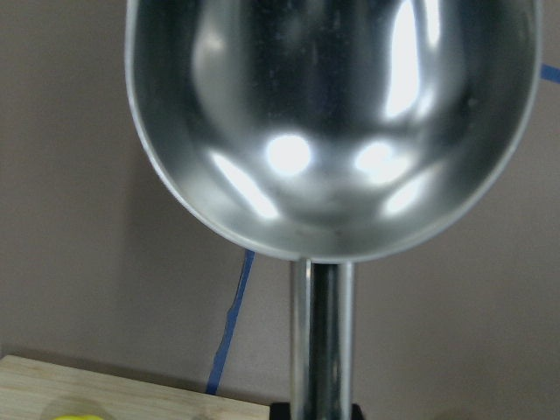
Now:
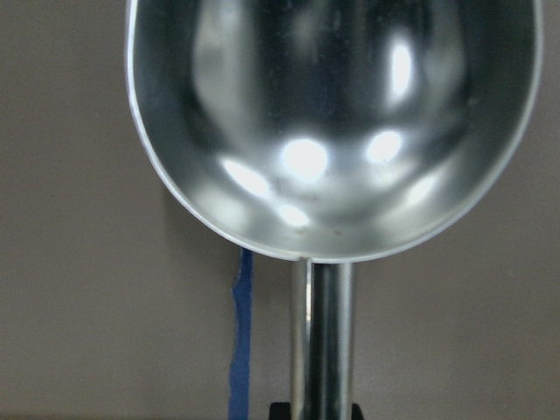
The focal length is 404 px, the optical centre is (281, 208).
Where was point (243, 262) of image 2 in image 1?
[236, 300]
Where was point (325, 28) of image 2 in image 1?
moved
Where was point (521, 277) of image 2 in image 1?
[376, 334]
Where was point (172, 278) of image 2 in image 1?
[196, 301]
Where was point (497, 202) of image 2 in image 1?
[370, 295]
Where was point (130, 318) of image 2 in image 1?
[168, 317]
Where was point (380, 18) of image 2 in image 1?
moved
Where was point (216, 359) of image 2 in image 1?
[209, 347]
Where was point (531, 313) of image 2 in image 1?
[378, 353]
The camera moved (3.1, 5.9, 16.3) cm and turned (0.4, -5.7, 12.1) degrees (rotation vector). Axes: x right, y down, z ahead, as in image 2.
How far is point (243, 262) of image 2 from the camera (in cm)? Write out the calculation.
In image 1: (236, 300)
Lens distortion: small
Corrected for the turn = (236, 300) rotated by (-0.4, 5.7, -12.1) degrees = (297, 306)
Parallax in x = 297 - 243 = 54 px
Pixels from centre = 297 - 281 = 16 px
Depth = (focal length * move right - pixels from centre * move ahead) / parallax = (404 * 3.1 - 16 * 16.3) / 54 = (1252.4 - 260.8) / 54 = 991.6 / 54 = 18.4 cm
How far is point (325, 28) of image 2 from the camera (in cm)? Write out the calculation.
In image 1: it moved, so can't triangulate
Depth: about 13.4 cm
